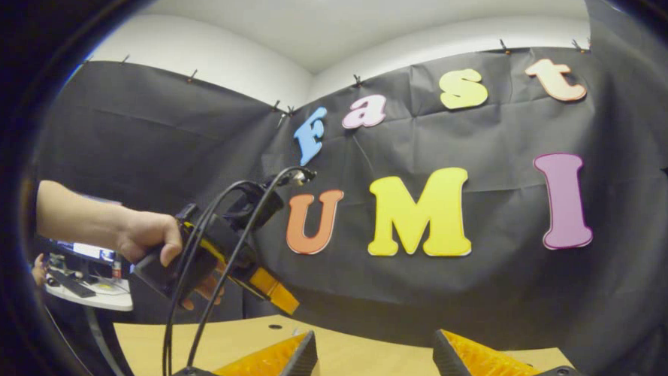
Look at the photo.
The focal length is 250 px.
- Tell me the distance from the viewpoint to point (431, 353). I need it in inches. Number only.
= 18.9
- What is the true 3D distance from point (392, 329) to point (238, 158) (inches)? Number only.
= 55.3
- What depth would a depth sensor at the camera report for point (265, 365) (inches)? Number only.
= 3.4
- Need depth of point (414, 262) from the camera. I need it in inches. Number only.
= 25.1
